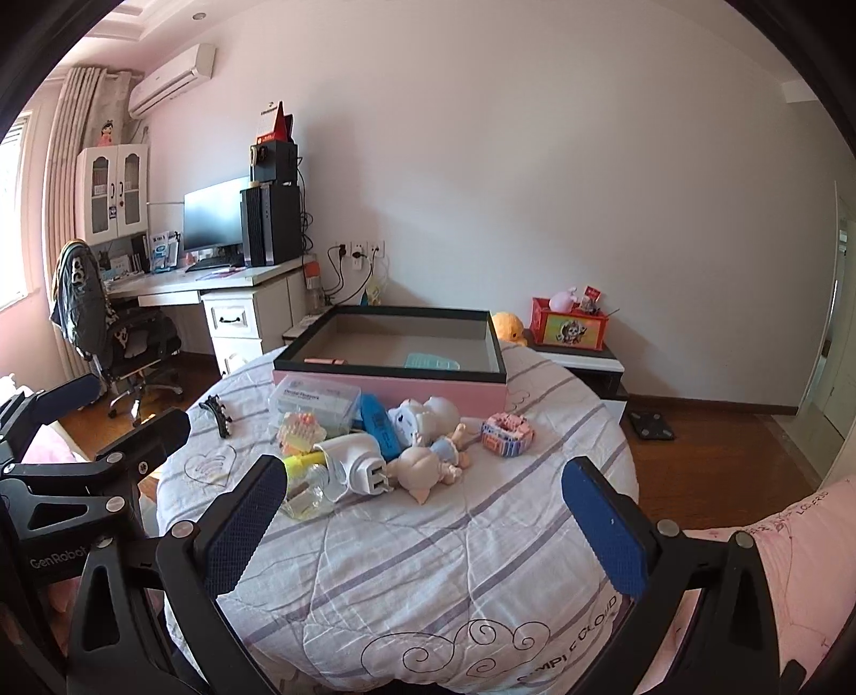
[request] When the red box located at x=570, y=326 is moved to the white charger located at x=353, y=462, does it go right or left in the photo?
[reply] Left
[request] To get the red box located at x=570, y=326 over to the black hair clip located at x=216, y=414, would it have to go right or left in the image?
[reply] Left
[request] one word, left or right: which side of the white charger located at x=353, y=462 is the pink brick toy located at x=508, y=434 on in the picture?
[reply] Right
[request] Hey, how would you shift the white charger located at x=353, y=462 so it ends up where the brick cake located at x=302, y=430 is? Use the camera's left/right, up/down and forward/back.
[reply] 2.2 inches to the left; 0.7 inches up; 1.5 inches forward
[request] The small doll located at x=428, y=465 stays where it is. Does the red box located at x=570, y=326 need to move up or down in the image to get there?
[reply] Down
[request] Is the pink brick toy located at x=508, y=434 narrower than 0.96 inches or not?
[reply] No
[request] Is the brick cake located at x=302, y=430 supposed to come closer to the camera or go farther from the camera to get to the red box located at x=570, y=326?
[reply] Farther
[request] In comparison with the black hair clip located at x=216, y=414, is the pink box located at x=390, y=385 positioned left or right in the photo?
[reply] Right
